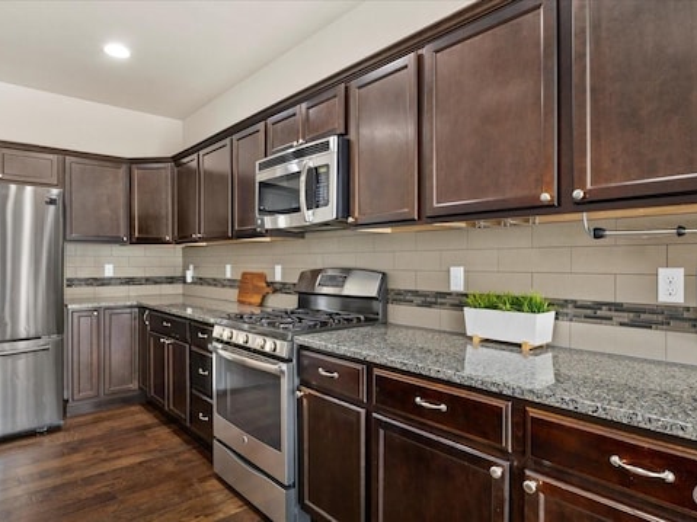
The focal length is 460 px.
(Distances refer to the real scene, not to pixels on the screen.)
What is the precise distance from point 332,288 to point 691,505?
6.61 ft

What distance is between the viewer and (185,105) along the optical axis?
4345mm

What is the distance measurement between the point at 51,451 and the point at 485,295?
2984 mm

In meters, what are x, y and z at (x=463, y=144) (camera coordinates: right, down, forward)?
(0.45, -0.46, 1.80)

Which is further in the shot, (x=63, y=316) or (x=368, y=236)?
(x=63, y=316)

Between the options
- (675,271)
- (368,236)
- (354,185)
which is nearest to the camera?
(675,271)

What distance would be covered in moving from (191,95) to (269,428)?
3.10 metres

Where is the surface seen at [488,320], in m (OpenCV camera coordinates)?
(0.57, 0.24, 1.88)

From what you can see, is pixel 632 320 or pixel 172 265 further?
pixel 172 265

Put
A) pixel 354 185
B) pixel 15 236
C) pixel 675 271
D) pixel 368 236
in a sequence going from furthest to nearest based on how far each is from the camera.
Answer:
1. pixel 15 236
2. pixel 368 236
3. pixel 354 185
4. pixel 675 271

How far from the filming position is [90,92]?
157 inches

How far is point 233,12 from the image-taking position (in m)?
2.69

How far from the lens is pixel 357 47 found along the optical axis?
2.66 m

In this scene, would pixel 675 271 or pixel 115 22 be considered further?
pixel 115 22

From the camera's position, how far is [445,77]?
1860 mm

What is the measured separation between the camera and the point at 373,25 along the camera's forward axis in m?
2.55

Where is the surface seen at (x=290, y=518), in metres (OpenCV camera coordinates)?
(-0.27, 1.19, 2.12)

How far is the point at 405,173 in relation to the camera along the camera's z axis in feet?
6.64

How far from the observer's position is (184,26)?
2856 mm

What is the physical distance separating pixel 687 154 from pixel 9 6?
339 centimetres

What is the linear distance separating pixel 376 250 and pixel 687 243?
148cm

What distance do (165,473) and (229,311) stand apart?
1.06 metres

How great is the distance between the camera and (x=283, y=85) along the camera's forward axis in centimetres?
327
